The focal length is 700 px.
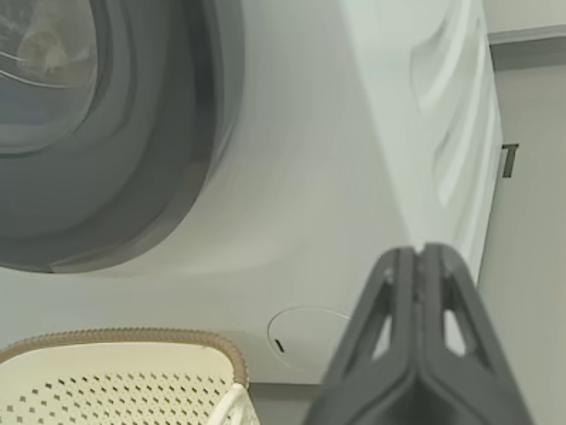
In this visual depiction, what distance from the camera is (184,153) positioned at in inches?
18.92

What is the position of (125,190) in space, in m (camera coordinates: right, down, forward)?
(-0.108, -0.016, 0.526)

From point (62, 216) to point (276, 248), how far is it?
16.0cm

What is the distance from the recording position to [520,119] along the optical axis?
1.001 m

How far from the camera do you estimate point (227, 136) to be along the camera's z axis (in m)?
0.513

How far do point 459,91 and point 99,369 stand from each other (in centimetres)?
42.6

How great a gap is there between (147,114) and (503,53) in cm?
88.1

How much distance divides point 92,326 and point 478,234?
0.400 m

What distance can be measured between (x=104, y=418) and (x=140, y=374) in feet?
0.257

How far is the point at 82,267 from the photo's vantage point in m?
0.609

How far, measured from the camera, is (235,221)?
57.4 cm

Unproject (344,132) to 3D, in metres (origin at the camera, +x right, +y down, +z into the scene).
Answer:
(0.042, -0.055, 0.477)

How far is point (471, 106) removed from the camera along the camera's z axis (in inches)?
28.09

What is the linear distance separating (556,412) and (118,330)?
399 mm

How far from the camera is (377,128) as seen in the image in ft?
1.532

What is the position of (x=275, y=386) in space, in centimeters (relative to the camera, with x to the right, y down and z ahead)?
(-0.5, 17.6, 74.2)

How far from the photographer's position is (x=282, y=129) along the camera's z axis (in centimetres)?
49.5

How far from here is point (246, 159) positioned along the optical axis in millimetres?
525
